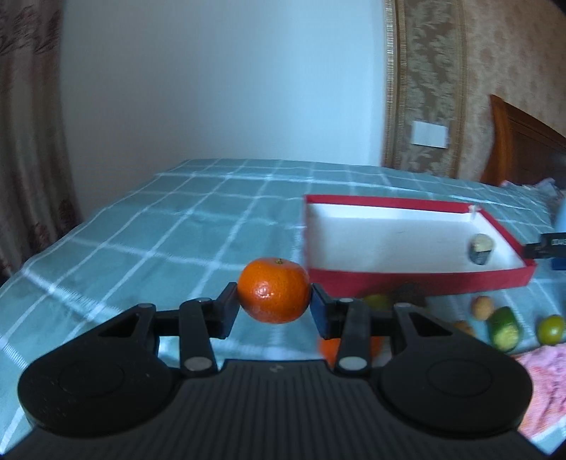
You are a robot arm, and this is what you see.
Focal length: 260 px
Q1. depth of the spot at pixel (145, 53)
A rough figure will do. Don't use digits.
A1. Six hundred ninety-five millimetres.

Q2. What depth does the camera see the small brown fruit near (482, 307) at? A rough figure will do. Don't use digits.
A2. One hundred eighty-seven millimetres.

Q3. Given 1000 millimetres, is the spot at pixel (179, 116) nearer the camera than that?
A3. Yes.

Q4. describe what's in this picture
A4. A black gripper holds an orange fruit above a bed-like surface with a blue-green checked cover, near a red-rimmed white tray, scattered fruit-like items and a pink patterned cloth.

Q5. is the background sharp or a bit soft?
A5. The background looks a bit soft, though shapes and patterns are still easy to make out.

Q6. So how far away from us is the spot at pixel (137, 179) in this picture? A rough figure will do. Don't use digits.
A6. Eight hundred eighty-seven millimetres.

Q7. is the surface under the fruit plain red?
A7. No, it's a blue-green cloth with pale crossing lines.

